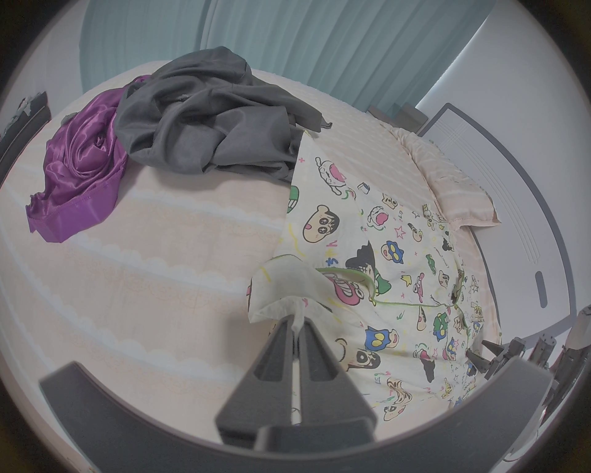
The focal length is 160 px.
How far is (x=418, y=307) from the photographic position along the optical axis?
0.642ft

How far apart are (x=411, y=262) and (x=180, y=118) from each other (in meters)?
0.38

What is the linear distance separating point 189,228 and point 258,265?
0.08 metres

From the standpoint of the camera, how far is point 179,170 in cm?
12.5

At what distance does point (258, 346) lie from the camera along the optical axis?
11.7 cm

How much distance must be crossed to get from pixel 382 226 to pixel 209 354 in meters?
0.29

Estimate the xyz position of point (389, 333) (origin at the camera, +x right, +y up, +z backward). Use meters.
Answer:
(0.106, -0.108, -0.146)

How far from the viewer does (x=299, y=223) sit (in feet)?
0.61

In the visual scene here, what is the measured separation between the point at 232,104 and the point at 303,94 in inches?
23.26

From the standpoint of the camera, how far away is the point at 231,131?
0.501ft

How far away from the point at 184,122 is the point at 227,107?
0.07 m

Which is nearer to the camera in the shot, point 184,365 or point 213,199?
point 184,365

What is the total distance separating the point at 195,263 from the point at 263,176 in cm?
14.0

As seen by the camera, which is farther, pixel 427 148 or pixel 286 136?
pixel 427 148

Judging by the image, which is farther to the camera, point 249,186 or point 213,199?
point 249,186

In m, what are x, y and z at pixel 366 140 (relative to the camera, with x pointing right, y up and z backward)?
(0.243, 0.330, -0.470)

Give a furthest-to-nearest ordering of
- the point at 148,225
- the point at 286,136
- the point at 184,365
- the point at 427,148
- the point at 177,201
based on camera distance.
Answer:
the point at 427,148 → the point at 286,136 → the point at 177,201 → the point at 148,225 → the point at 184,365

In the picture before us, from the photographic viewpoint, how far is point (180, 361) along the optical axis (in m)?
0.09

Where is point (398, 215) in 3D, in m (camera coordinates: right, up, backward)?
(0.207, 0.044, -0.284)

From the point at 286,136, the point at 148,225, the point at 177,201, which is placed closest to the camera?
the point at 148,225

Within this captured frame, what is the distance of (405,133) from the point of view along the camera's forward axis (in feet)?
2.19

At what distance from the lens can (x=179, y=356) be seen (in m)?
0.09

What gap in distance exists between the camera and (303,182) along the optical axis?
19.6 centimetres
